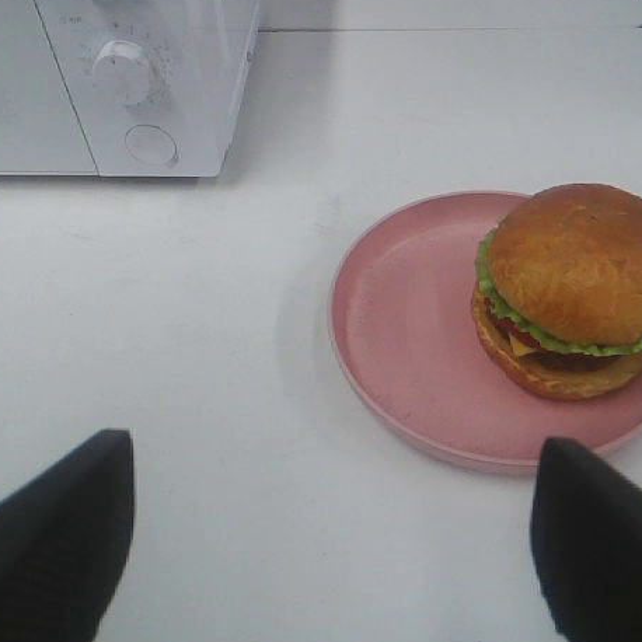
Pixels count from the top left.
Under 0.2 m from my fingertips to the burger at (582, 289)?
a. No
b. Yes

a

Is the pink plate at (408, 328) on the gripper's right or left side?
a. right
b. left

a

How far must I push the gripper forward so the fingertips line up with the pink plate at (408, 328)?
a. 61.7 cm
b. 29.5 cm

b

